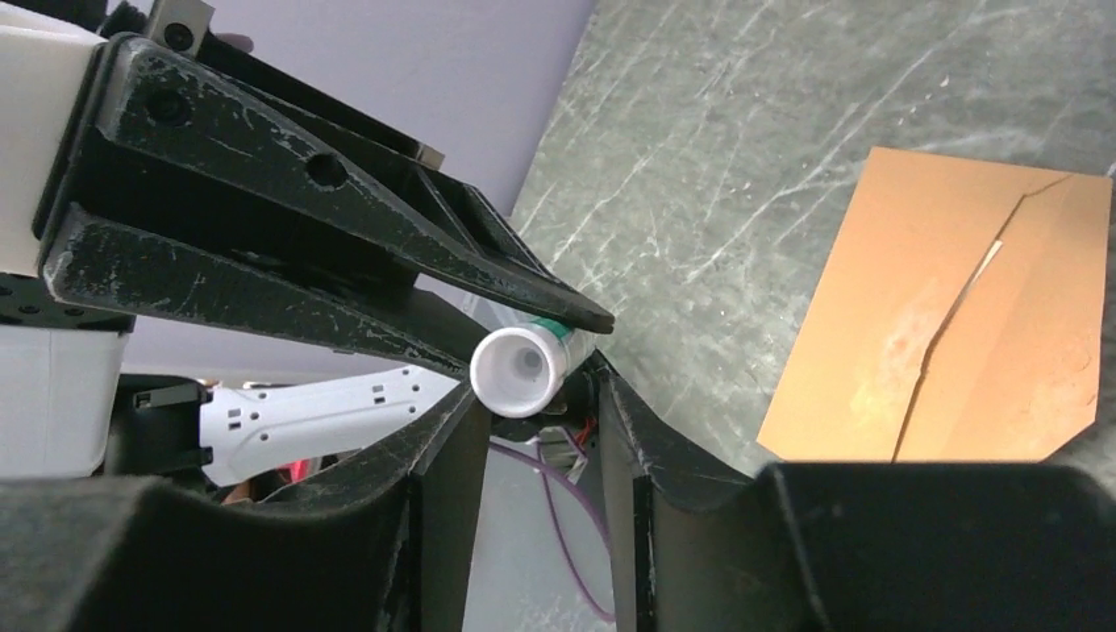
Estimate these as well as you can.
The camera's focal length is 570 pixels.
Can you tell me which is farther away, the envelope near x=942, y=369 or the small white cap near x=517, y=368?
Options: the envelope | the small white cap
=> the envelope
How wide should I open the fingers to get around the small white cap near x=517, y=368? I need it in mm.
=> 24mm
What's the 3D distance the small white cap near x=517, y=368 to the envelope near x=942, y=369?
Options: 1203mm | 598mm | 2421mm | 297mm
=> 297mm
